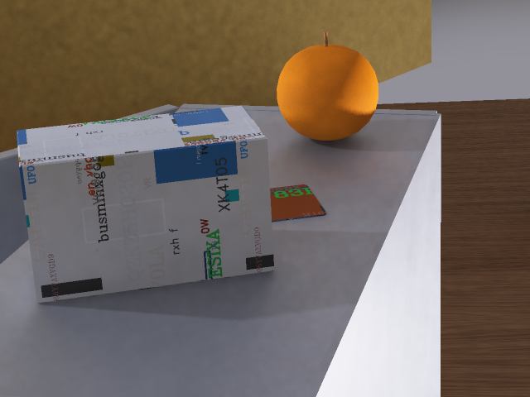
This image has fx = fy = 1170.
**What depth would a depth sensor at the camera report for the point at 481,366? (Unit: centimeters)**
309.0

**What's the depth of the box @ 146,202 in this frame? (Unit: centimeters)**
58.8

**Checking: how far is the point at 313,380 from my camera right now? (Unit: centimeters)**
50.8

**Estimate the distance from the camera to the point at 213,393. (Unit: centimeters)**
50.2

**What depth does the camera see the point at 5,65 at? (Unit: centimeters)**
402.9

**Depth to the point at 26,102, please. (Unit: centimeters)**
412.8

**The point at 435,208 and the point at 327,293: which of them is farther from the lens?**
point at 435,208

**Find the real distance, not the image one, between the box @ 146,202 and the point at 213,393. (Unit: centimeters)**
12.4

